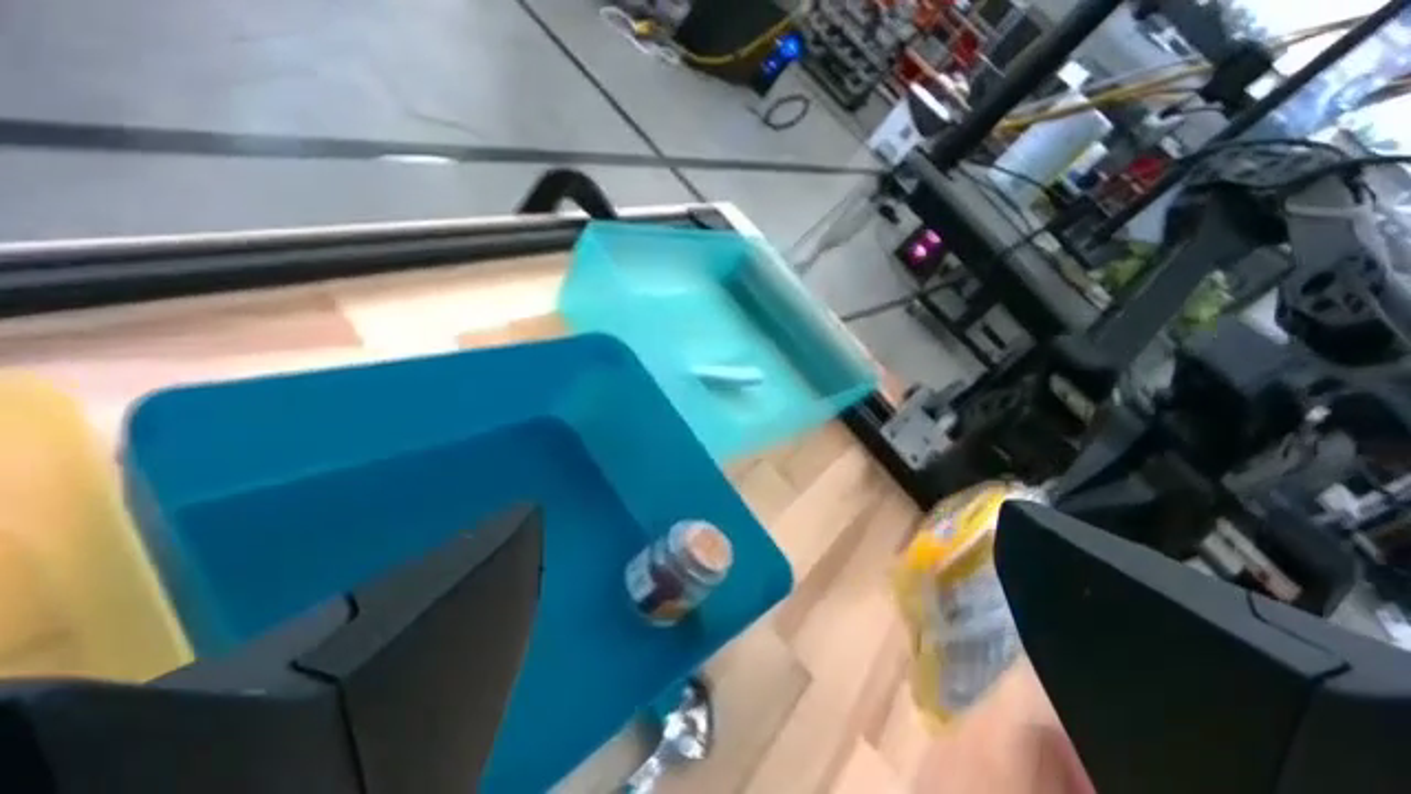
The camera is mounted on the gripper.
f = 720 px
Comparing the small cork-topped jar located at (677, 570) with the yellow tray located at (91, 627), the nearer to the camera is the yellow tray.
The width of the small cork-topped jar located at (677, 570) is 1.5 inches.
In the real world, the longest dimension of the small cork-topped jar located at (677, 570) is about 2.5 inches.
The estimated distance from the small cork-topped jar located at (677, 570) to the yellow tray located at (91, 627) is 9.1 inches.
